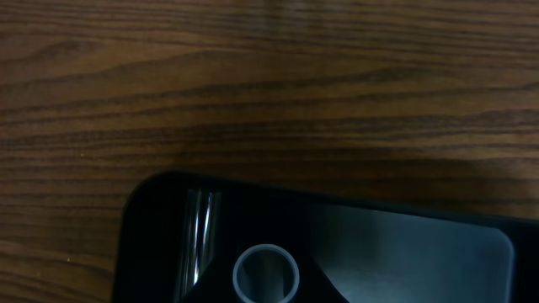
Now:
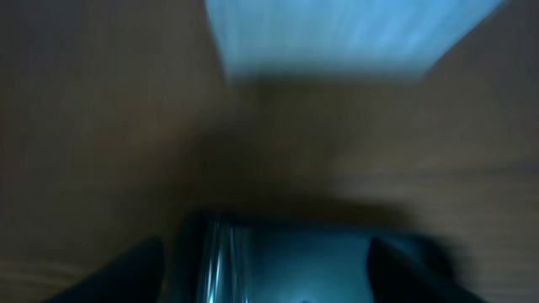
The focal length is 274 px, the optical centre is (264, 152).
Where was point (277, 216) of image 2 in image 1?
[295, 177]
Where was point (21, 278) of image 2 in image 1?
out of view
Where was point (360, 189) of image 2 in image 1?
[432, 138]
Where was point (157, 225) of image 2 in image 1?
[117, 185]
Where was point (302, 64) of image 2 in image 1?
out of view
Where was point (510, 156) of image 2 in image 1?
out of view
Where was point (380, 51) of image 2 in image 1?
out of view
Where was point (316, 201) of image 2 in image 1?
[358, 155]
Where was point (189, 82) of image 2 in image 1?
out of view
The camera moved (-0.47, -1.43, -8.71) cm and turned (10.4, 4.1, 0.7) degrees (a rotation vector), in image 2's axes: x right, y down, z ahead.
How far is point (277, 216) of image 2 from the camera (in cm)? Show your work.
In image 1: (295, 177)
Lens distortion: small
Without the rotation = (295, 177) rotated by (-10.4, -4.1, -0.7) degrees = (277, 228)
Shift in y = 228 − 216 = 12 px
Pixels from centre = 228 − 152 = 76 px
Depth = (focal length × move down − pixels from centre × move ahead) / shift = (274 × (-1.43) − 76 × (-8.71)) / 12 = (-391.82 − (-661.96)) / 12 = 270.14 / 12 = 22.5 cm
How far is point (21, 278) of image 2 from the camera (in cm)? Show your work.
In image 1: out of view, so can't triangulate
Depth ≈ 22.5 cm
